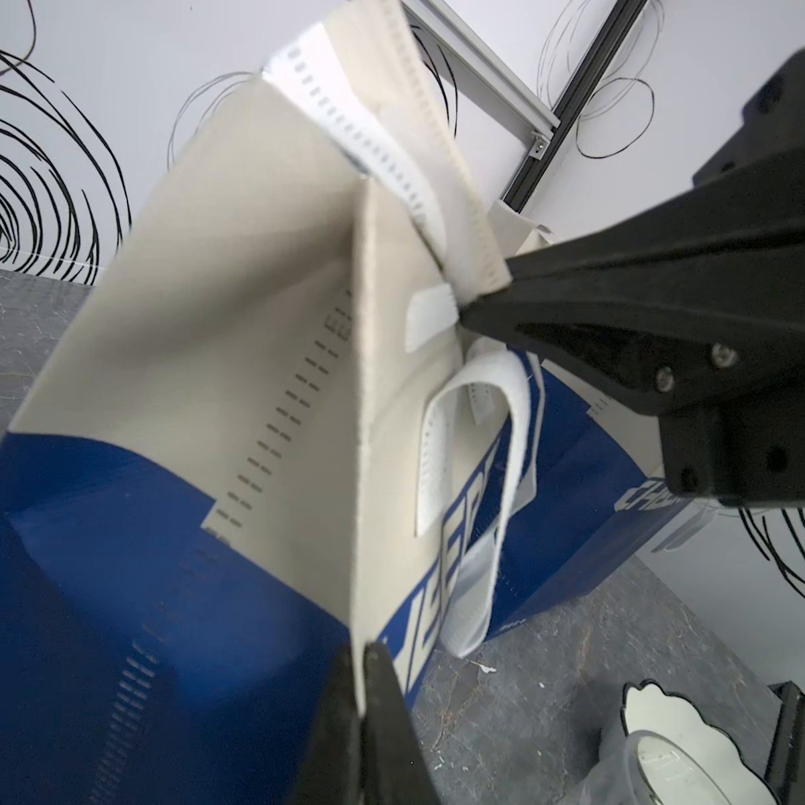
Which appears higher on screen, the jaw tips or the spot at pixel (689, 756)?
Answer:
the jaw tips
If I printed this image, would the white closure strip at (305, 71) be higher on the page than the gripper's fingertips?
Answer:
yes
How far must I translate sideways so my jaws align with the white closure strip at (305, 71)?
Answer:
9 mm left
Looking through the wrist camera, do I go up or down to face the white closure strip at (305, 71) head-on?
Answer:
up
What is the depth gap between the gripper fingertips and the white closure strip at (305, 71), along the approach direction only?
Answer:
31 mm
